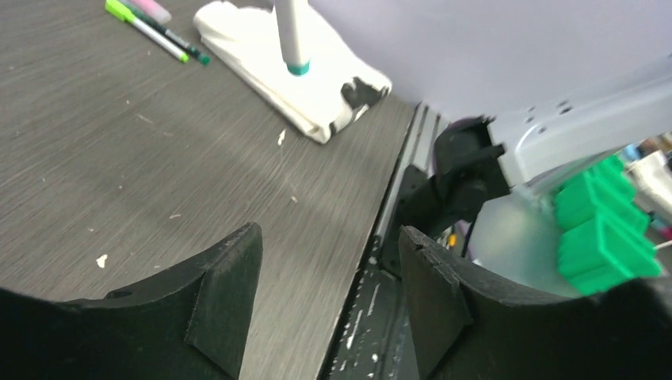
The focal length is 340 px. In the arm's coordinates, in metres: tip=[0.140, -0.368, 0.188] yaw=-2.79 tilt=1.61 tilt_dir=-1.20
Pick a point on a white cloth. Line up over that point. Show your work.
White cloth: at (322, 99)
Where the gripper would land: (230, 349)
Offset right in the picture ≈ 0.048 m
Offset up in the picture ≈ 0.315 m
Picture right, in the arm's axes = (cos(yaw), sin(yaw)) = (cos(-2.79), sin(-2.79)) = (-0.939, -0.344)
Picture up, in the arm's axes = (-sin(yaw), cos(yaw)) = (0.344, -0.939)
Move = offset right × picture right + offset up × picture up = 0.048 × (-0.939, -0.344) + 0.315 × (0.344, -0.939) = (0.063, -0.312) m
New position = tip + move = (0.140, -0.368) + (0.063, -0.312) = (0.203, -0.680) m
Length of the move = √(0.063² + (-0.312)²) = 0.318 m
Lined up before moving (within 0.02 m)? 0.318 ≥ 0.02, so no
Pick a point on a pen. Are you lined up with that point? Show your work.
Pen: at (164, 43)
Where the gripper would land: (230, 349)
Offset right in the picture ≈ -0.153 m
Offset up in the picture ≈ 0.314 m
Picture right, in the arm's axes = (cos(yaw), sin(yaw)) = (cos(-2.79), sin(-2.79)) = (-0.939, -0.344)
Picture up, in the arm's axes = (-sin(yaw), cos(yaw)) = (0.344, -0.939)
Move = offset right × picture right + offset up × picture up = -0.153 × (-0.939, -0.344) + 0.314 × (0.344, -0.939) = (0.252, -0.242) m
New position = tip + move = (0.140, -0.368) + (0.252, -0.242) = (0.392, -0.610) m
Length of the move = √(0.252² + (-0.242)²) = 0.349 m
Lined up (within 0.02 m)? 0.349 ≥ 0.02, so no
